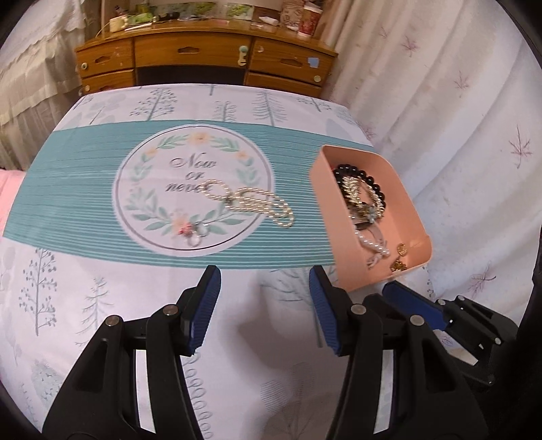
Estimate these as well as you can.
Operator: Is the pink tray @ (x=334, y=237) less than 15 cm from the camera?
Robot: no
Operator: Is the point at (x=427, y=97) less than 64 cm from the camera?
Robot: yes
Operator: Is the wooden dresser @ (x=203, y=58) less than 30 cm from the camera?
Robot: no
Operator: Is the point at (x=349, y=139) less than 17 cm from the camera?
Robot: no
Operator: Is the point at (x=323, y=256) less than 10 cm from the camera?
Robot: no
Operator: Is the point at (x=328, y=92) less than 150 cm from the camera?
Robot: yes
